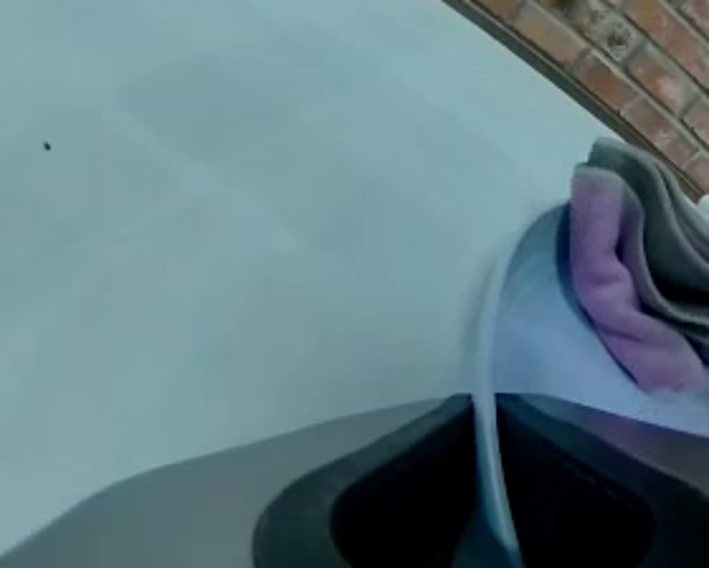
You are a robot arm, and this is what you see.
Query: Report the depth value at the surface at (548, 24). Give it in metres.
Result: 0.407 m
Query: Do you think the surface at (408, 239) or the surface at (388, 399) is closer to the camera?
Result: The surface at (388, 399)
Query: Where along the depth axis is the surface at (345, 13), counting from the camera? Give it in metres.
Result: 0.251 m
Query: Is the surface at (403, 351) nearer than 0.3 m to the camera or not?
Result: Yes
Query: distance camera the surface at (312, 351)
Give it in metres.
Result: 0.122 m
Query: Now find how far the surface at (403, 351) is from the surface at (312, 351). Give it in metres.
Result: 0.032 m
